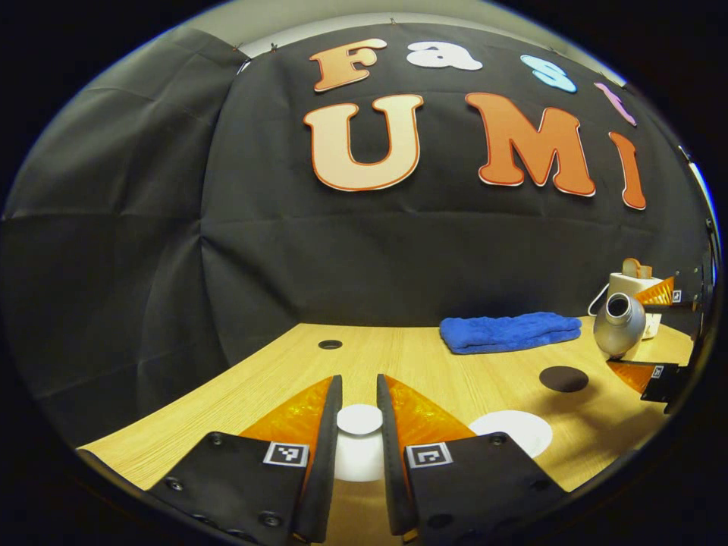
what depth is the point at [455, 262] at
1. 0.363m
2. 0.578m
2.
Is the point at [544, 371] located more distant from the camera compared to the point at [251, 271]?
1. No
2. Yes
1.
I'm checking: the point at [422, 321] further than 0.3m from the camera?
1. Yes
2. No
1.
